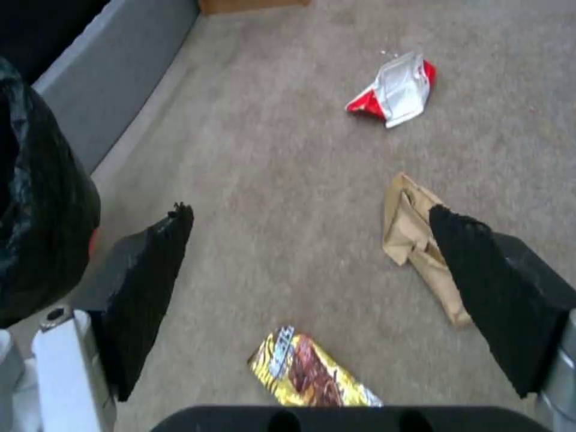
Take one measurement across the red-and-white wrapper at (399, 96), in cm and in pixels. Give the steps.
Physical size: about 9.7 cm
Edge pixels: (376, 75), (419, 114)
Apparent size = sqrt((419 - 376)^2 + (114 - 75)^2) = 58 px
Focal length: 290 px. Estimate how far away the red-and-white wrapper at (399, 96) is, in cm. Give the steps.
Distance from the camera = focal length * physical size / apparent size = 290 * 9.7 / 58 = 48.5 cm
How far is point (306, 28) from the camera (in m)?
0.757
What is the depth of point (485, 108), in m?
0.474
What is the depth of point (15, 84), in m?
0.328
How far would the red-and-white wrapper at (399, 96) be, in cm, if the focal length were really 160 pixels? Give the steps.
Distance from the camera = focal length * physical size / apparent size = 160 * 9.7 / 58 = 26.8 cm
